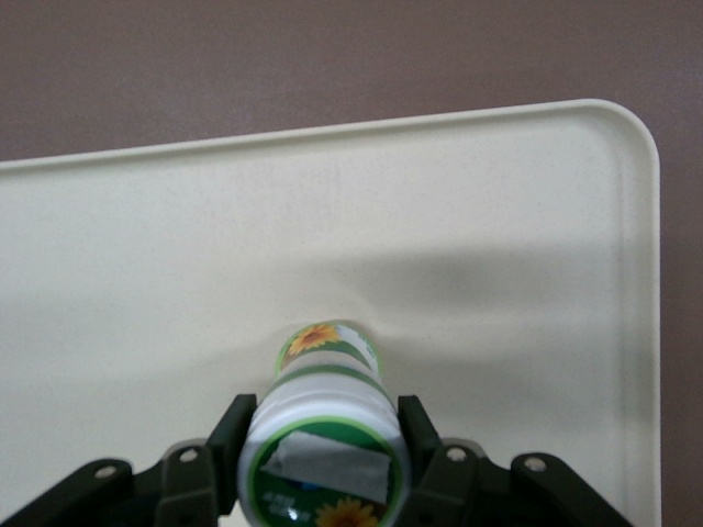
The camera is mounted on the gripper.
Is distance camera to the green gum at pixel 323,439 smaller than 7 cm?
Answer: No
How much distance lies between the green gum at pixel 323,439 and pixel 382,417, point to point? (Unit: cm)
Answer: It comes to 1.9 cm.
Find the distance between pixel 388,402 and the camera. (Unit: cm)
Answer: Approximately 13.9 cm.
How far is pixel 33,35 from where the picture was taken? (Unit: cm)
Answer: Approximately 20.1 cm.
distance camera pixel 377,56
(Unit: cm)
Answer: Its depth is about 20.1 cm.
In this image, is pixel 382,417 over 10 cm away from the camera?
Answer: Yes
